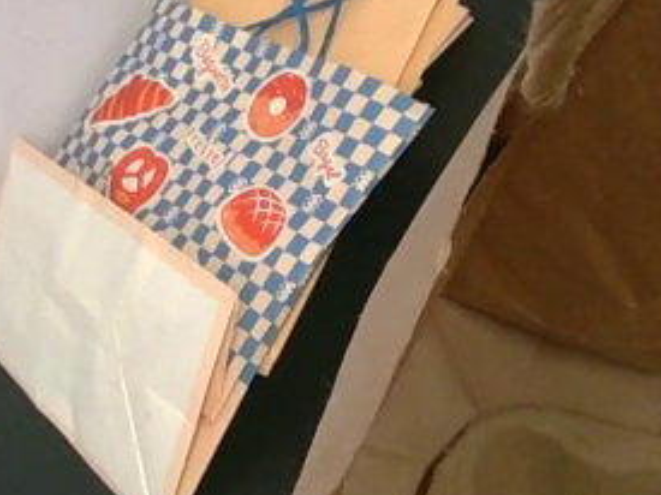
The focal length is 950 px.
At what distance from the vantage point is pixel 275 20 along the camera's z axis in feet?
2.02

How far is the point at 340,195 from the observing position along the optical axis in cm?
50.2

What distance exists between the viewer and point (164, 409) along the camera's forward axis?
1.640 ft

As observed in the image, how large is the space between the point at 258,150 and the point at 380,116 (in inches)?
3.33

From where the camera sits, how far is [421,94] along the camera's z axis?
58.0 centimetres

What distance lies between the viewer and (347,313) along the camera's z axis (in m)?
0.52

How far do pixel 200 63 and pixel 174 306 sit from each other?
0.650 ft

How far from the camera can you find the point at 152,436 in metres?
0.51

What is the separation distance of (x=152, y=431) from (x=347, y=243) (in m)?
0.15

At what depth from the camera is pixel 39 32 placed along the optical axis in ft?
2.10

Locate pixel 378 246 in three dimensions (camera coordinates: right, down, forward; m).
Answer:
(0.026, 0.000, 0.531)

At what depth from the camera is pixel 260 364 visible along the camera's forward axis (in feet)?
1.65

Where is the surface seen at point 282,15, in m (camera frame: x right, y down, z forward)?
(-0.032, -0.147, 0.615)

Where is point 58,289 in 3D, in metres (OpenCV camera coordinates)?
(-0.172, 0.027, 0.588)

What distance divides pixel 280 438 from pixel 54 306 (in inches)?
7.37

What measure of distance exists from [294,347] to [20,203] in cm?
23.5

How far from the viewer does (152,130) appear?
0.62 m
